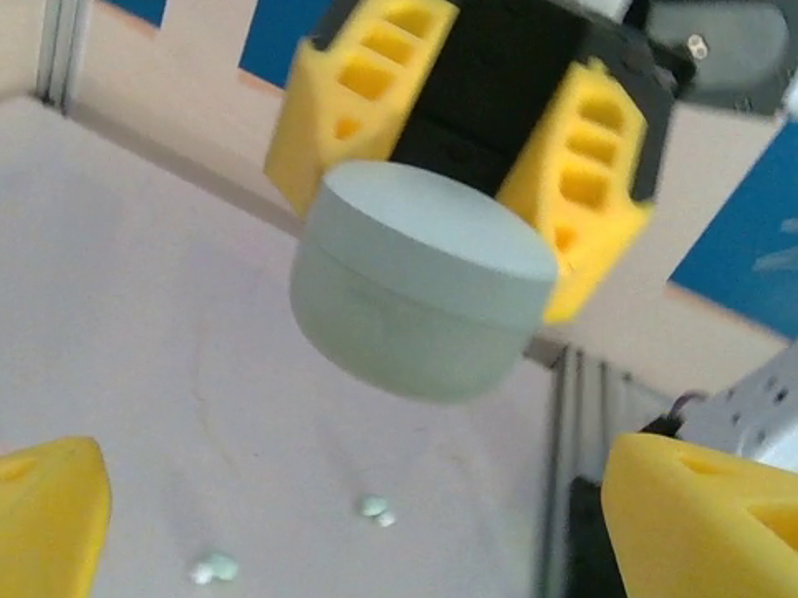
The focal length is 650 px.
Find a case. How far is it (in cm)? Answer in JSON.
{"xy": [421, 279], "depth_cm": 8.7}
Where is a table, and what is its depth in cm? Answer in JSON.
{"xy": [14, 297], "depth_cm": 52.6}
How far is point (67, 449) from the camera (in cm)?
8.4
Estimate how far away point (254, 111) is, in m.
0.793
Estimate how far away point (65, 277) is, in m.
0.565
